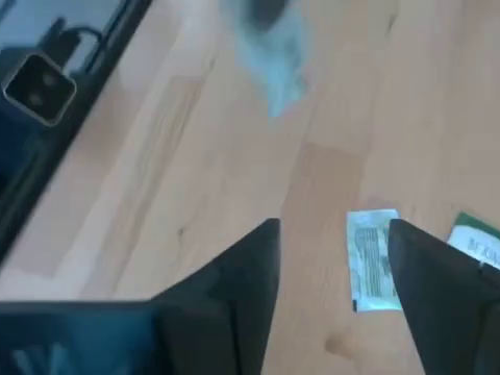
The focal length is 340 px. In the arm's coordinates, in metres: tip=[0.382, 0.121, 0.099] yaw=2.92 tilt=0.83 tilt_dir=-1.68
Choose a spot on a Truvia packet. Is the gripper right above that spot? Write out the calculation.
Truvia packet: at (371, 279)
Going straight down, the gripper lands at: (339, 295)
Gap right in the image ≈ 0.020 m
Gap up in the image ≈ 0.009 m
Image right, in the arm's axes = (cos(yaw), sin(yaw)) = (cos(2.92), sin(2.92)) = (-0.976, 0.220)
Image up, in the arm's axes = (-sin(yaw), cos(yaw)) = (-0.220, -0.976)
Move = gap right × image right + gap up × image up = 0.020 × (-0.976, 0.220) + 0.009 × (-0.220, -0.976) = (-0.021, -0.004) m
Goal = tip + move = (0.382, 0.121) + (-0.021, -0.004) = (0.361, 0.117) m
Distance to move = √((-0.021)² + (-0.004)²) = 0.021 m
Lined up (within 0.02 m)? 0.021 ≥ 0.02, so no
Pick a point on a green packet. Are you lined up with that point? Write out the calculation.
Green packet: at (490, 245)
Going straight down, the gripper lands at: (339, 295)
Gap right in the image ≈ 0.091 m
Gap up in the image ≈ 0.027 m
Image right, in the arm's axes = (cos(yaw), sin(yaw)) = (cos(2.92), sin(2.92)) = (-0.976, 0.220)
Image up, in the arm's axes = (-sin(yaw), cos(yaw)) = (-0.220, -0.976)
Move = gap right × image right + gap up × image up = 0.091 × (-0.976, 0.220) + 0.027 × (-0.220, -0.976) = (-0.095, -0.006) m
Goal = tip + move = (0.382, 0.121) + (-0.095, -0.006) = (0.287, 0.115) m
Distance to move = √((-0.095)² + (-0.006)²) = 0.095 m
Lined up (within 0.02 m)? 0.095 ≥ 0.02, so no
